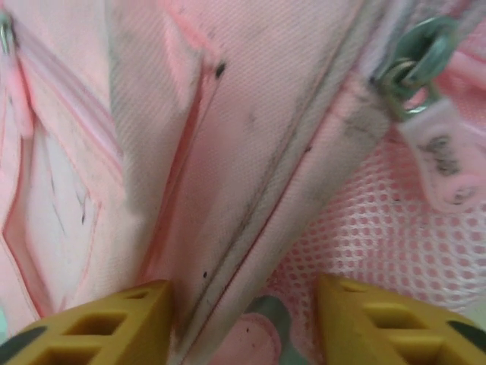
vertical offset of the bag @ (227, 167) from the tool axis in the gripper's frame? Tell me briefly. About 1.7 in up.
What is the depth value of the bag @ (227, 167)? Answer in a sentence. Its depth is about 2.9 in.
